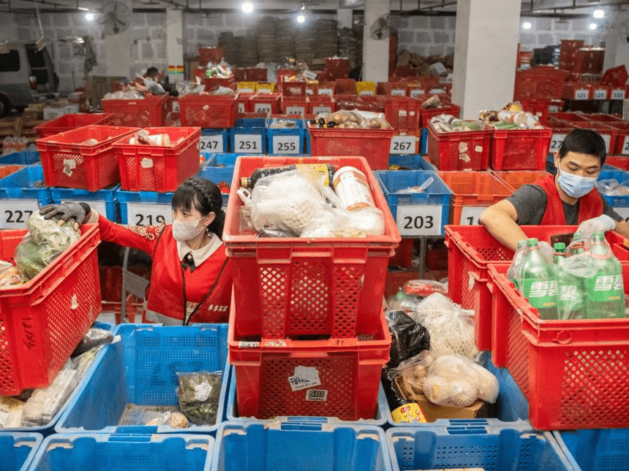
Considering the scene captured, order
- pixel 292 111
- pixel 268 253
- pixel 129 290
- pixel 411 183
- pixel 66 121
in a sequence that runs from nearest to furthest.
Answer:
1. pixel 268 253
2. pixel 129 290
3. pixel 411 183
4. pixel 66 121
5. pixel 292 111

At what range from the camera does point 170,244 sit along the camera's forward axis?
130 inches

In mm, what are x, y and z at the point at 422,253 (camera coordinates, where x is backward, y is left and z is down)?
(-5209, -909, 154)

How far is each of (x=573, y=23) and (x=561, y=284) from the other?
23.9 metres

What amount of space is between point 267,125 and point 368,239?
263 inches

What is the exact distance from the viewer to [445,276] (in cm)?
587

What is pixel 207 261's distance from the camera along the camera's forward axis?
128 inches

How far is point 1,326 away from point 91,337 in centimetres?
56

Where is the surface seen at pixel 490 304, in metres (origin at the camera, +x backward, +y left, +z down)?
(-2.62, -0.75, 0.29)

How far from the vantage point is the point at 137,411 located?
9.33 feet

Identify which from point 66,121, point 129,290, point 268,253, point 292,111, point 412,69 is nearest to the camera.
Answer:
point 268,253

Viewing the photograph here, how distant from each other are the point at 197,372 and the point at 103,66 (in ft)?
76.3

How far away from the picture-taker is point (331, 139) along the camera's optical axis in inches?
223

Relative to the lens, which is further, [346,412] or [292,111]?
[292,111]

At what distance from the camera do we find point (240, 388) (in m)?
2.20

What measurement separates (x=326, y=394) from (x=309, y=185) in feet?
2.53

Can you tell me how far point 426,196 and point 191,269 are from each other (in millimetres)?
2415

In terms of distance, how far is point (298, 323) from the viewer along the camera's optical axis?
2092 millimetres

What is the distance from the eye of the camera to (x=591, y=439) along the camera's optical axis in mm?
2192

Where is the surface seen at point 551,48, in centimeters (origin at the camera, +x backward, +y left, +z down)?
(-2188, -840, -663)

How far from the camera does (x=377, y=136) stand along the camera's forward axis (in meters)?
5.72

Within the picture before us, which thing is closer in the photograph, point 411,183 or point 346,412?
point 346,412

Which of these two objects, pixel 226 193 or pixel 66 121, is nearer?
pixel 226 193
